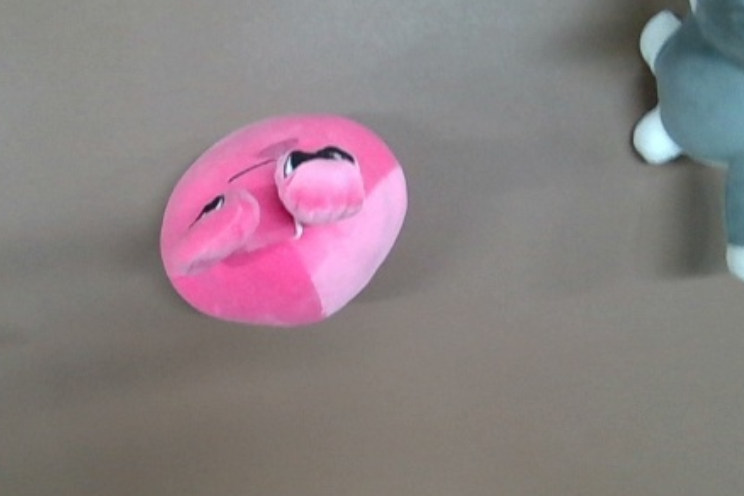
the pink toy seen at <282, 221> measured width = 17 centimeters
